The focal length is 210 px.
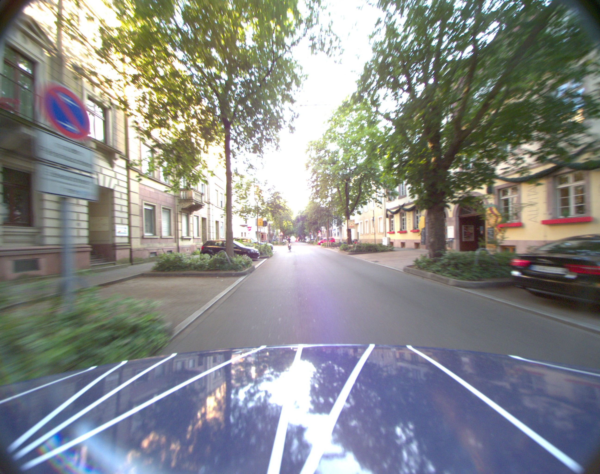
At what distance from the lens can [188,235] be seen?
1700 centimetres

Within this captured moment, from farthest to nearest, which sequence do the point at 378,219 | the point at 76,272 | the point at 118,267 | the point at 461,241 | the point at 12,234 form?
1. the point at 378,219
2. the point at 461,241
3. the point at 118,267
4. the point at 76,272
5. the point at 12,234

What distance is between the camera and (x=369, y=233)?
30.8 metres

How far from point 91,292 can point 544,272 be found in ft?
37.0

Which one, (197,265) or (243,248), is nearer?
(197,265)

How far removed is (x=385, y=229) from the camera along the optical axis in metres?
25.5

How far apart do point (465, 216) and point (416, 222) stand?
5.51 m

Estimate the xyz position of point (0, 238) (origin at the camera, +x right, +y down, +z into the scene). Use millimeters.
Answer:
(-8888, -9, 6230)

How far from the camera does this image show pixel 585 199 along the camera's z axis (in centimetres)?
802

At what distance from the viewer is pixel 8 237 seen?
6.38 metres

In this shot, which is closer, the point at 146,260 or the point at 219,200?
the point at 146,260

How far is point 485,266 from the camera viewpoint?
20.6 feet

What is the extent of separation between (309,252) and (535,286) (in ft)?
62.5

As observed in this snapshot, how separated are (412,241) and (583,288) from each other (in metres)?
17.2

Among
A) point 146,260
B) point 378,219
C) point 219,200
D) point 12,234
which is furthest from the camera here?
point 378,219

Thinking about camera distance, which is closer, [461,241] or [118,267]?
[118,267]

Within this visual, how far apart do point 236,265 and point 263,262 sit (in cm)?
524

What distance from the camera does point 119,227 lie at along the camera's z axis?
402 inches

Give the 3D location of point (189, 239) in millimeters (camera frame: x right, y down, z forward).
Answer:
(-9028, 50, 16950)

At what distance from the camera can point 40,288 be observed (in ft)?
21.5

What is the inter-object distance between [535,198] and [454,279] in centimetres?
759

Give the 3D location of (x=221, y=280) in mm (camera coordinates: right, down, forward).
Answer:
(-3189, 1658, 8483)

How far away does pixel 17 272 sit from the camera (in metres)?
6.52
